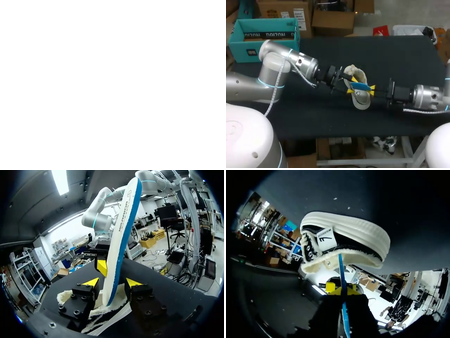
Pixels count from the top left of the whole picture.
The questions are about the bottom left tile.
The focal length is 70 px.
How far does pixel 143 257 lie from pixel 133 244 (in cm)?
41.7

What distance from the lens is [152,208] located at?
17.092ft

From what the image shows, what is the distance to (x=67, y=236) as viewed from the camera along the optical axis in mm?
3877

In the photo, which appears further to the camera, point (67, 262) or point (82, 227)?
point (82, 227)

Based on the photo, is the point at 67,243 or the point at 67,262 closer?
the point at 67,262

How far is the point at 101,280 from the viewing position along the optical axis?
314mm

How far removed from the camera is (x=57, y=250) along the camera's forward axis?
3.699 meters

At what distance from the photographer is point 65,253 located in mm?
3638

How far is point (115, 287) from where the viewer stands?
0.299 feet

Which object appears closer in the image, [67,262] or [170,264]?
[170,264]

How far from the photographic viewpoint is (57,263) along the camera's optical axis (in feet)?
8.599

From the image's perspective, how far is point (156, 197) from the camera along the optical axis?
13.964ft

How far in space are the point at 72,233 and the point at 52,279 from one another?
375.5 centimetres

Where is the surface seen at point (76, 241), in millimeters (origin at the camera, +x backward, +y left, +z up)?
(-4146, 2206, 666)

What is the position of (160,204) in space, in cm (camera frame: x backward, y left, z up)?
(-444.0, -409.9, 408.9)

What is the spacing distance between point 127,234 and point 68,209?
190.90 inches

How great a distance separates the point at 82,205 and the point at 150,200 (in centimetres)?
585.6
